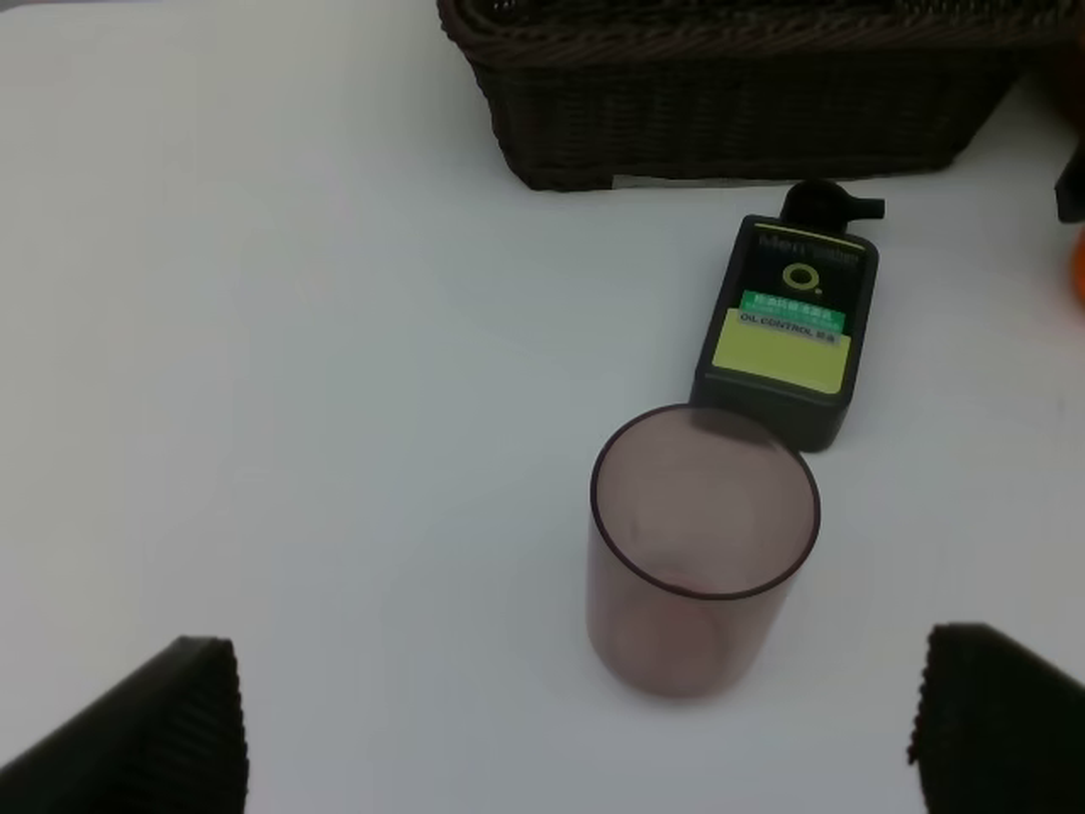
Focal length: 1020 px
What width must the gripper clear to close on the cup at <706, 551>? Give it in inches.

Maybe 2.5in.

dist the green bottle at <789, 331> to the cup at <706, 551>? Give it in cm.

About 10.9cm.

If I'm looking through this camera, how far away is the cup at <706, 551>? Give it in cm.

Maybe 38.1cm.

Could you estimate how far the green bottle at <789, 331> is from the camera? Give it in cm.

Looks like 43.3cm.

